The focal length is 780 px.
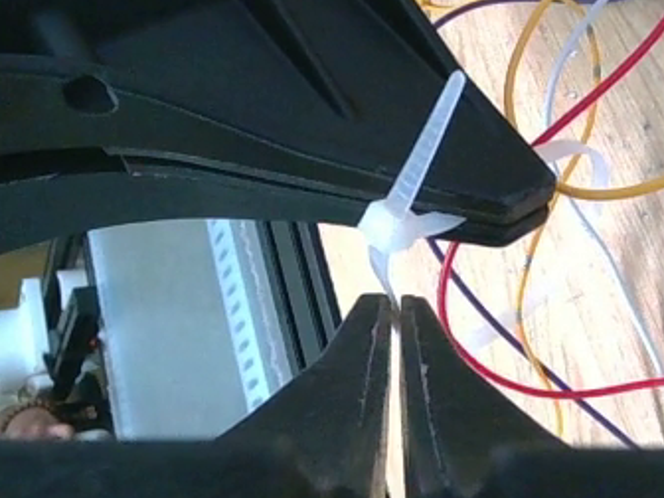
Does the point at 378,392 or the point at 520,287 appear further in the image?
the point at 520,287

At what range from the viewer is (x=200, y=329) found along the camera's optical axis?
518 millimetres

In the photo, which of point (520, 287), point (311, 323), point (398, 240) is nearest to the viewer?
point (398, 240)

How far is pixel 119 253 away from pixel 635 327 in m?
0.599

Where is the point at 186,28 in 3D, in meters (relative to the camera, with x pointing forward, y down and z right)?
(0.150, -0.042, -0.027)

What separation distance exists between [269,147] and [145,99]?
22 mm

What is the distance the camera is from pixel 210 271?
489mm

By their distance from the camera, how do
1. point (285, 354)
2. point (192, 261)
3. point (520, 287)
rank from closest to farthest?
1. point (520, 287)
2. point (285, 354)
3. point (192, 261)

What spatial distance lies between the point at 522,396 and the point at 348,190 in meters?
0.126

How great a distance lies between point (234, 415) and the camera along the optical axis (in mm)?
474

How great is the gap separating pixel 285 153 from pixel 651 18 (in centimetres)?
10.2

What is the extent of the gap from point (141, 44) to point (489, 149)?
6.7 centimetres

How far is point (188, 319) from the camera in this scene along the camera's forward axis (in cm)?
54.0

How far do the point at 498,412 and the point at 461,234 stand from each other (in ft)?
0.177

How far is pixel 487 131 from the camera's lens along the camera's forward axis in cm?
13.5

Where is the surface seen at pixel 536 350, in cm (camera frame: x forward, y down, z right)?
(22.8, 3.0, 6.1)

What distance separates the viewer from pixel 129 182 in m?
0.154

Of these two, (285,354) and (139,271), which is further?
(139,271)

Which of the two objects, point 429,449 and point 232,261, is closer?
point 429,449

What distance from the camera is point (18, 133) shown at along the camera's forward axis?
0.142 m

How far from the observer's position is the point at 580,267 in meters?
0.208

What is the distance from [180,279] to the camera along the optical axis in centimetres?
55.2

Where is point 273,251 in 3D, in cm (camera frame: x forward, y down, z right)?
(40.0, 0.1, -2.9)
